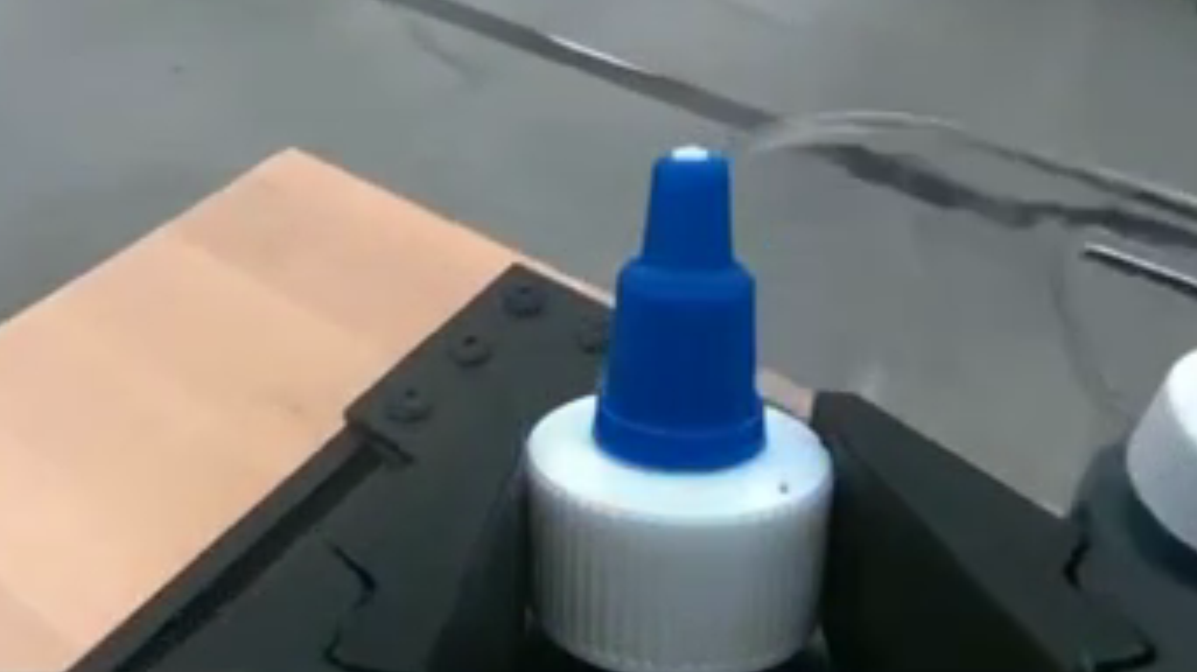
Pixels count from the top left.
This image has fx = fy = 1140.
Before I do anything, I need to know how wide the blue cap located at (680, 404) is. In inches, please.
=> ~0.4 inches
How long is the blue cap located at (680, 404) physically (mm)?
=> ~25 millimetres
